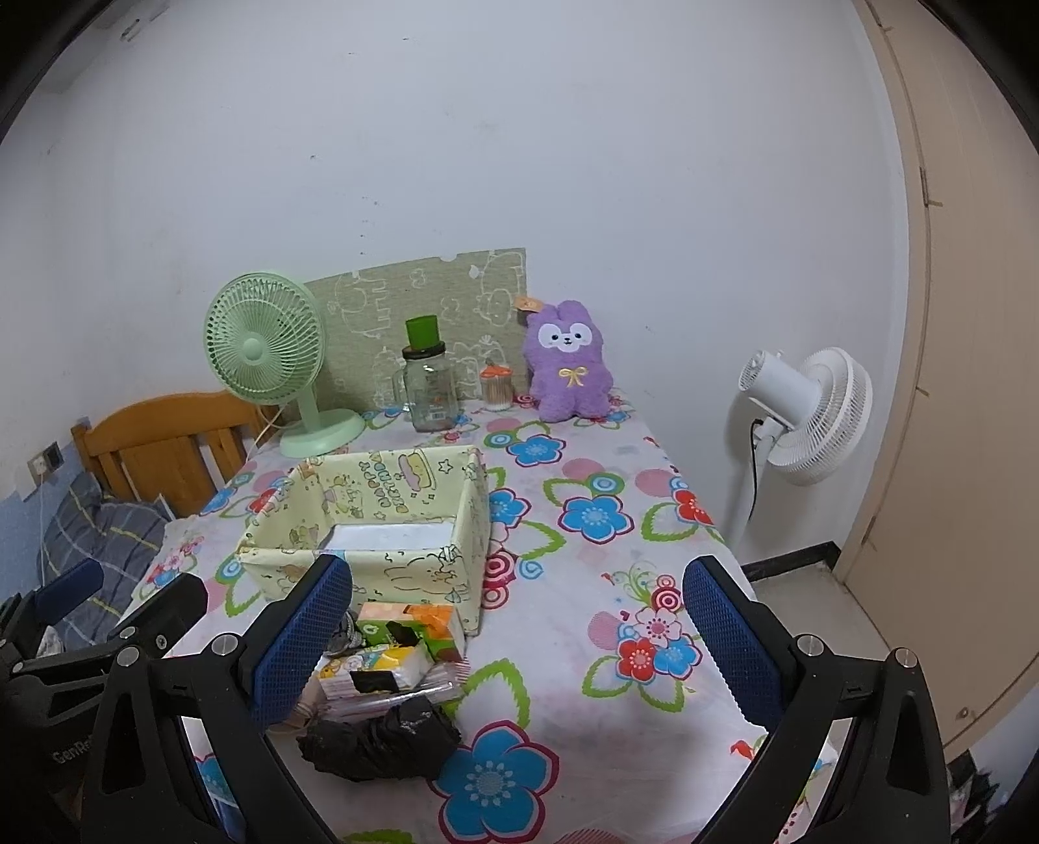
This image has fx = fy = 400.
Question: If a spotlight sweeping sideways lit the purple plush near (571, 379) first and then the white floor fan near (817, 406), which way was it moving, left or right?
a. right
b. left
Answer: a

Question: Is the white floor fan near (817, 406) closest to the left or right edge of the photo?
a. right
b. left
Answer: a

